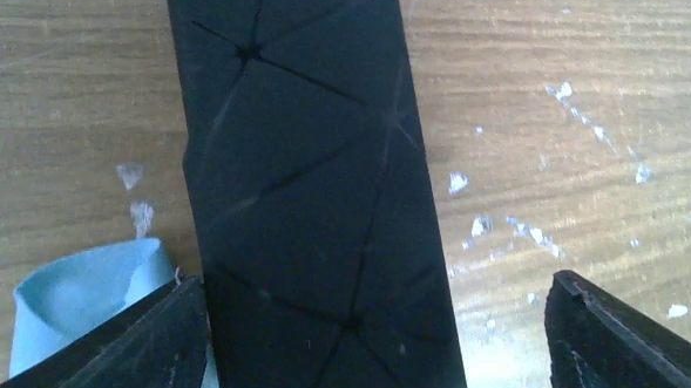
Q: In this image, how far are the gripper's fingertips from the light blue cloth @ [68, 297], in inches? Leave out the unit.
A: 2.8
